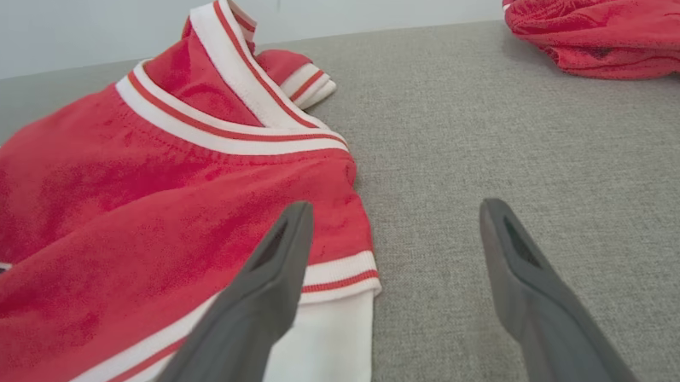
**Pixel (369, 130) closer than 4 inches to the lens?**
No

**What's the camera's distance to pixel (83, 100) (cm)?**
Roughly 21.1 centimetres

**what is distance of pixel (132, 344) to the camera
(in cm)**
Roughly 15.9 centimetres

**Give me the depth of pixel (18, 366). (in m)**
Roughly 0.157 metres

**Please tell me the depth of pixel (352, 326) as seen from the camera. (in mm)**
Roughly 151 millimetres

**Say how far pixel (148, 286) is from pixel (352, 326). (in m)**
Roughly 0.079 metres

